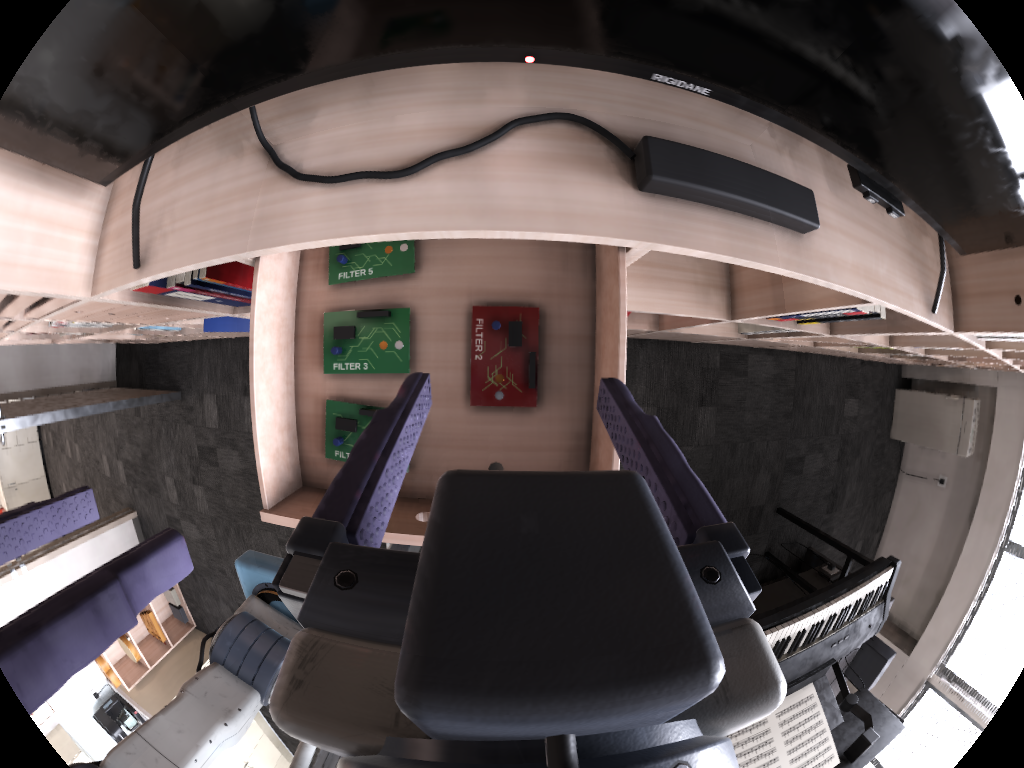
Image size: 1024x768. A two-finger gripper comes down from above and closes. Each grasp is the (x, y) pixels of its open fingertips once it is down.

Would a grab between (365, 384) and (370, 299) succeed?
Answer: Yes

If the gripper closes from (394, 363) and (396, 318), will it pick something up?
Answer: No

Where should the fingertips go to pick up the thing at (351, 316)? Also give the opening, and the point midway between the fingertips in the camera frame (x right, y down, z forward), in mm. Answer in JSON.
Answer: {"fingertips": [[366, 383], [367, 300]], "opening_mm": 80, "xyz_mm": [-138, -40, 314]}

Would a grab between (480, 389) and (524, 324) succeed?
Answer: No

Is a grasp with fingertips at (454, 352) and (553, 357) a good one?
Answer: Yes

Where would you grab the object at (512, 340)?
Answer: [[459, 356], [549, 357]]

